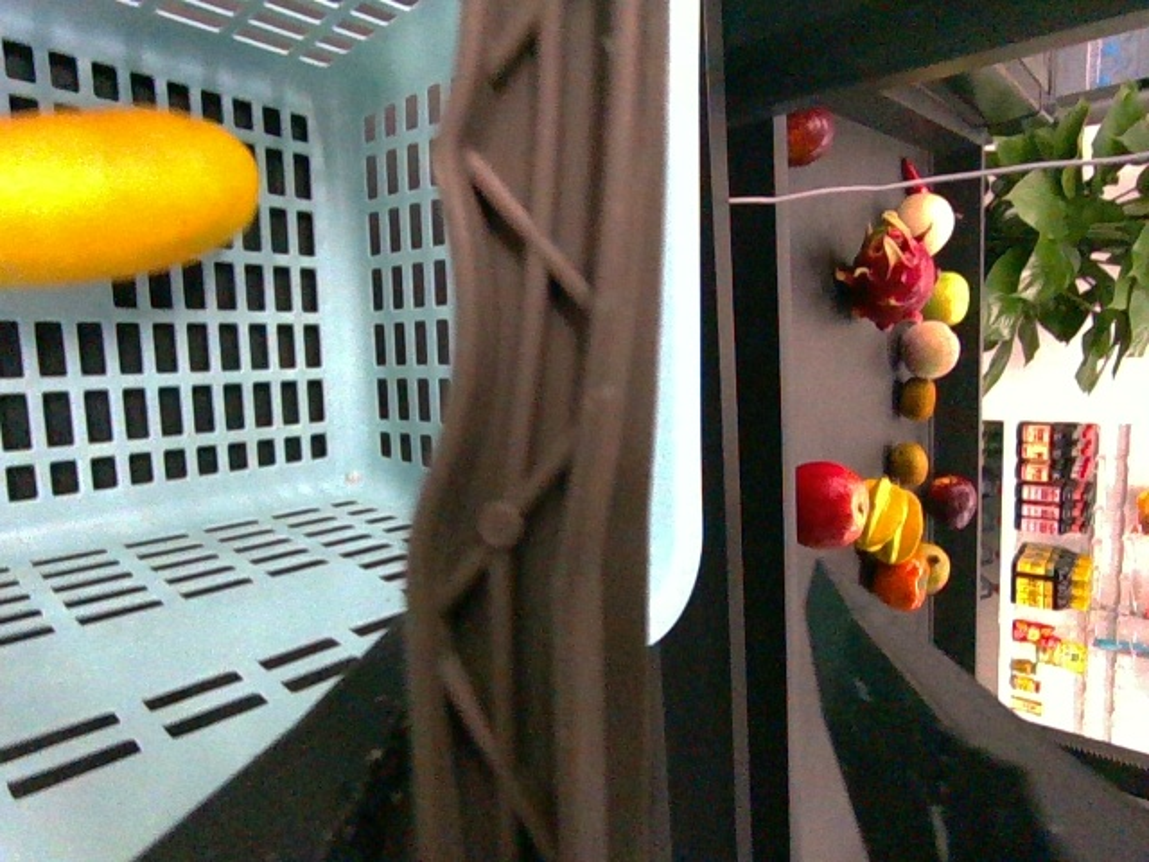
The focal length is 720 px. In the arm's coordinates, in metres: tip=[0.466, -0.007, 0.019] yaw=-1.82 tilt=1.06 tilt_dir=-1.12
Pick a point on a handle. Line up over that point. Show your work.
Handle: pixel (519, 451)
Going straight down, the gripper lands: left of the image
Offset right in the image ≈ -0.040 m (as if seen from straight overhead; perspective puts the point's pixel right of the landing spot)
Offset up in the image ≈ 0.015 m
Image right, in the arm's axes = (cos(yaw), sin(yaw)) = (cos(-1.82), sin(-1.82)) = (-0.247, -0.969)
Image up, in the arm's axes = (-sin(yaw), cos(yaw)) = (0.969, -0.247)
Move = offset right · image right + offset up · image up = -0.040 · (-0.247, -0.969) + 0.015 · (0.969, -0.247) = (0.024, 0.035) m
New position = tip + move = (0.466, -0.007) + (0.024, 0.035) = (0.490, 0.028) m
Distance to move = √(0.024² + 0.035²) = 0.042 m
Already lined up (within 0.02 m)? 0.042 ≥ 0.02, so no
